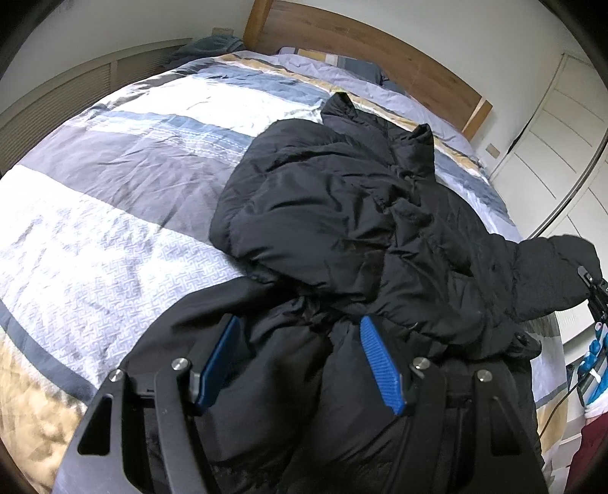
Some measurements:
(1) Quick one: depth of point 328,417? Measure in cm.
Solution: It's about 12.2 centimeters away.
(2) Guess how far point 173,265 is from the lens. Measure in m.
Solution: I'd say 0.200 meters.
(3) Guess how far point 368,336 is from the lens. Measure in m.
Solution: About 0.101 meters from the camera.
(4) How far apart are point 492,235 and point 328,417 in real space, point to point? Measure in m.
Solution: I get 0.551 meters.
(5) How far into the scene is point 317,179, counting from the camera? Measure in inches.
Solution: Around 8.1 inches.
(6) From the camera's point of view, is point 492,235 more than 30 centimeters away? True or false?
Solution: True.
